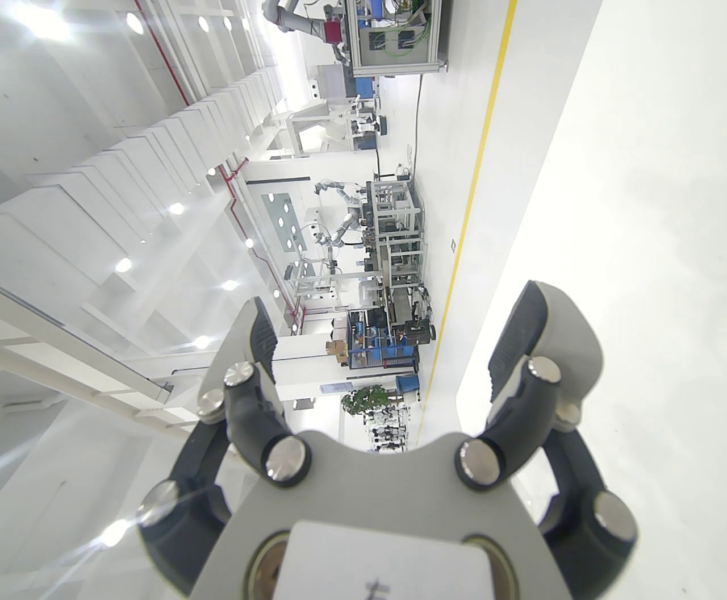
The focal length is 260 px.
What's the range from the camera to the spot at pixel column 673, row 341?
0.19 metres
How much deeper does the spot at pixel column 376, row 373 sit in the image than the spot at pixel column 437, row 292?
2.02 metres
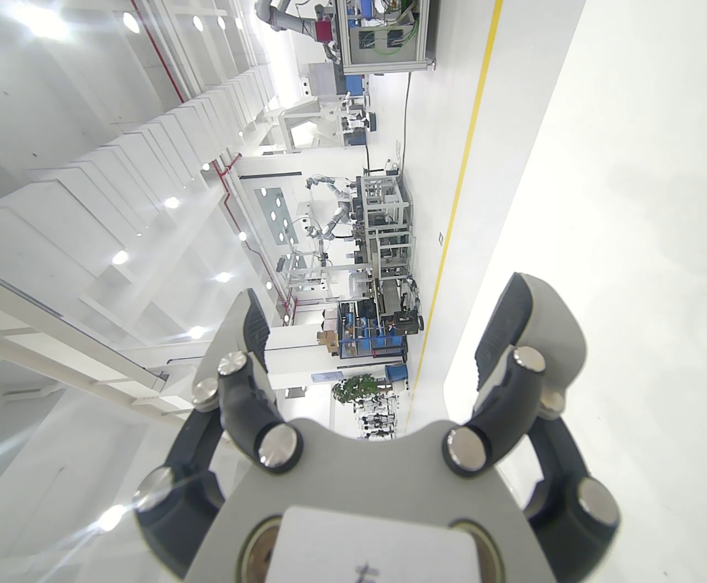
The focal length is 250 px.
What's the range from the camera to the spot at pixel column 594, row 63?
0.22 metres
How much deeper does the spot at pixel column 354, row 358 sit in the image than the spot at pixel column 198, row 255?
0.98 metres
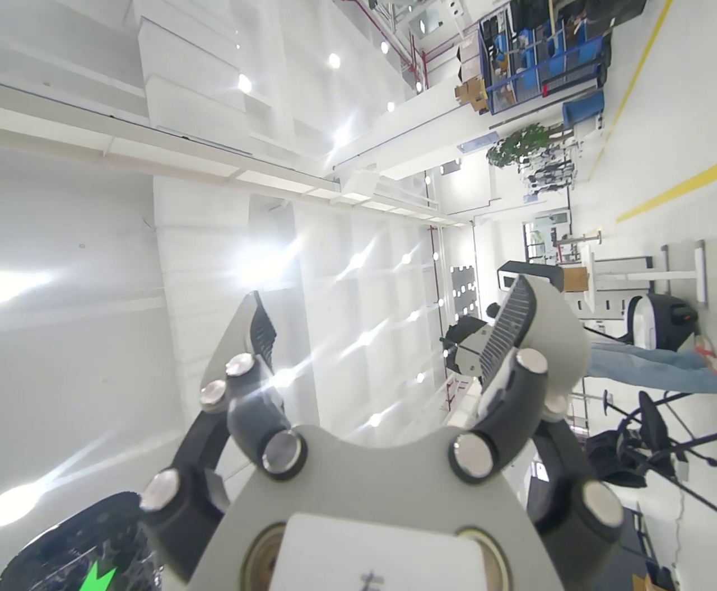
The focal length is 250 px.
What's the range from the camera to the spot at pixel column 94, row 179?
3.38 metres
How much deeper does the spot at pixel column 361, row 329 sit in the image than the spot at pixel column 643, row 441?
3.86 metres
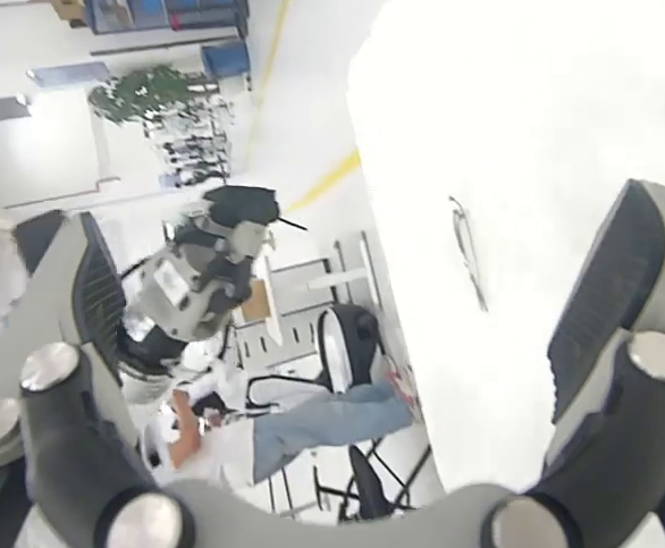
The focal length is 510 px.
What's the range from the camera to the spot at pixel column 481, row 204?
0.43 metres
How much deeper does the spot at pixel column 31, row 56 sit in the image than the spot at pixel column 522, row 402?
4.18 metres
